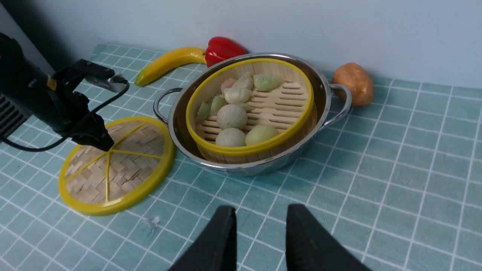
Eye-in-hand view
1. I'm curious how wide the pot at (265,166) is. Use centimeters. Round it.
My estimate is 27cm.
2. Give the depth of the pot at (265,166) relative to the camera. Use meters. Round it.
I'd say 0.51m.
